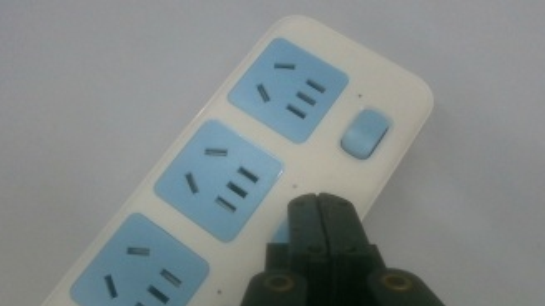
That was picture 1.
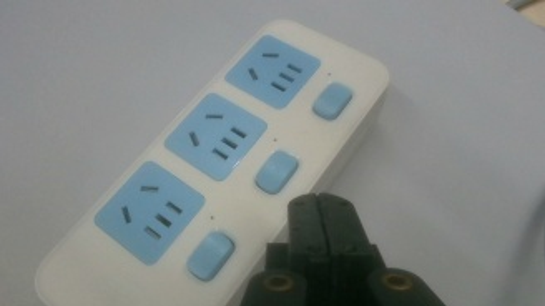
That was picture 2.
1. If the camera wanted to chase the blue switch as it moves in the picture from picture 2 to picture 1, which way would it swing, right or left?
Right
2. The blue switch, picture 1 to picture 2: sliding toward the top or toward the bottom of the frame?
Toward the bottom
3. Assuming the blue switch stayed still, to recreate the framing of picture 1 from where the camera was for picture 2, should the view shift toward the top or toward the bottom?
Toward the bottom
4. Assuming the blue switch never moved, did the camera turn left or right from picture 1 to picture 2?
Right
